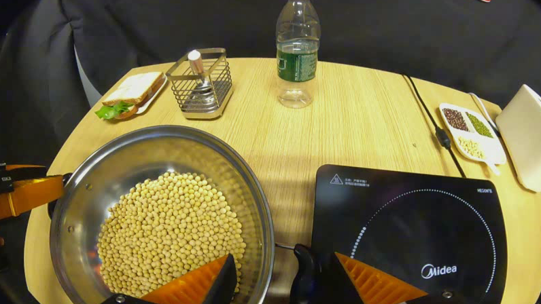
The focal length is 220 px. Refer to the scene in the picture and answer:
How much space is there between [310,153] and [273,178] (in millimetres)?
65

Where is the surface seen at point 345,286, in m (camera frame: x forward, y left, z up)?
(0.099, -0.044, -0.090)

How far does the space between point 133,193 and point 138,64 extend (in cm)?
60.1

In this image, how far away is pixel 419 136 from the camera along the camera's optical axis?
1.015ft

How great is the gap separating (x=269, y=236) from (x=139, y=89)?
42.0 cm

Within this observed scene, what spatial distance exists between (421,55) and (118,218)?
72.2 centimetres

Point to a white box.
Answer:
[533,137]

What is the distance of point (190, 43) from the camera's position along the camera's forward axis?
51.4cm

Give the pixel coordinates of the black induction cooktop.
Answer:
[408, 229]

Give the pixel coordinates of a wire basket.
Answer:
(200, 83)

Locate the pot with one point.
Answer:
(143, 150)

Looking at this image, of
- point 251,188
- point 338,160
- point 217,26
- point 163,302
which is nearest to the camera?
point 163,302

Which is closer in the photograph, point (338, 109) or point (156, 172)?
point (156, 172)

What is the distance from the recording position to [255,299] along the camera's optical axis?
11.7 cm

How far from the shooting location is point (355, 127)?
32.6cm

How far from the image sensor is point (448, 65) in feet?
1.30

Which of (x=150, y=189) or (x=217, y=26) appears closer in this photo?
(x=150, y=189)

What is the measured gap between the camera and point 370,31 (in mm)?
402

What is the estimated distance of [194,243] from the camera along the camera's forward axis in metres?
0.20

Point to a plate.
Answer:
[147,103]

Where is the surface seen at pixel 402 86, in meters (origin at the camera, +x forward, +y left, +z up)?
(0.418, -0.302, 0.180)

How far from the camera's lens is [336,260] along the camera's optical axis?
0.13m

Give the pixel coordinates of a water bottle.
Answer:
[298,49]
